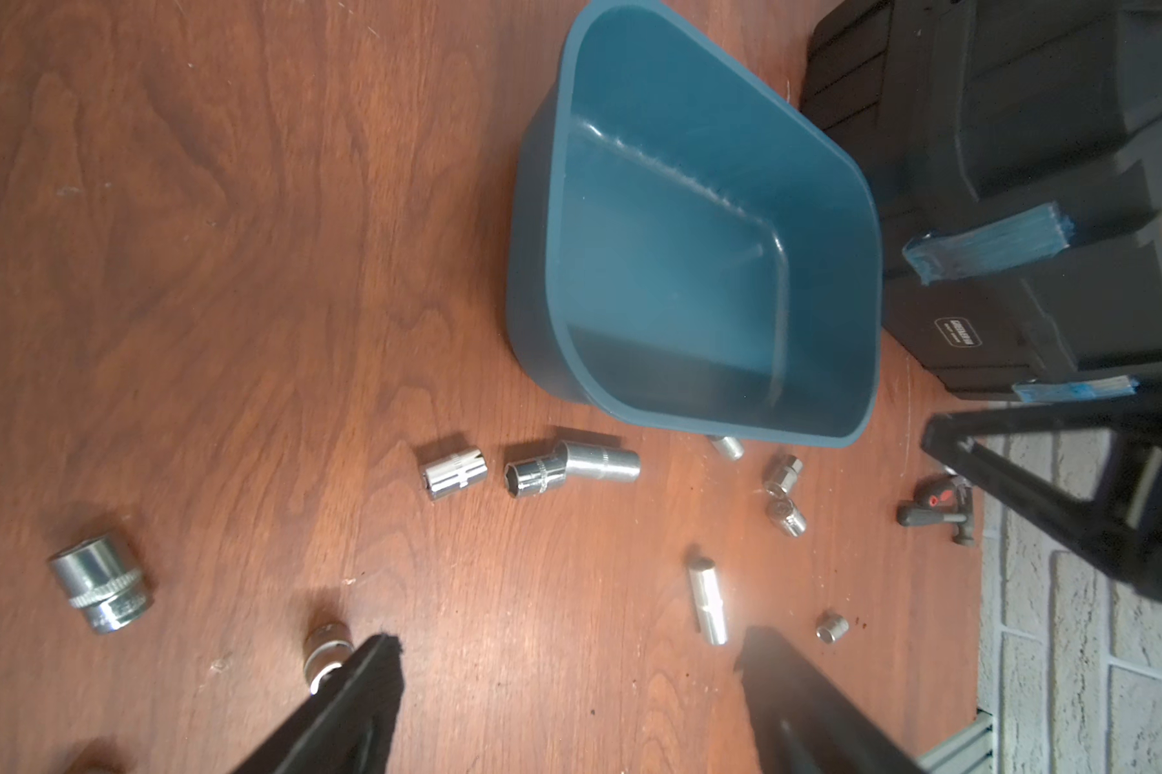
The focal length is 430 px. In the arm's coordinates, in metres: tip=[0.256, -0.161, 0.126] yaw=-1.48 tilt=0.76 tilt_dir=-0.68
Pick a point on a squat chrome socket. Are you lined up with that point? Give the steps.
Squat chrome socket: pixel (96, 569)
Going straight down, the gripper lands at: (432, 524)
Offset right in the picture ~ -0.102 m
Offset up in the picture ~ 0.004 m
Picture right, in the arm's axes = (cos(yaw), sin(yaw)) = (cos(-1.48), sin(-1.48)) = (0.091, -0.996)
Picture up, in the arm's axes = (-sin(yaw), cos(yaw)) = (0.996, 0.091)
Move = offset right * picture right + offset up * picture up = -0.102 * (0.091, -0.996) + 0.004 * (0.996, 0.091) = (-0.005, 0.102) m
New position = tip + move = (0.256, -0.161) + (-0.005, 0.102) = (0.251, -0.059) m
Distance to move = sqrt((-0.005)**2 + 0.102**2) = 0.102 m
Lined up (within 0.02 m)? 0.102 >= 0.02, so no
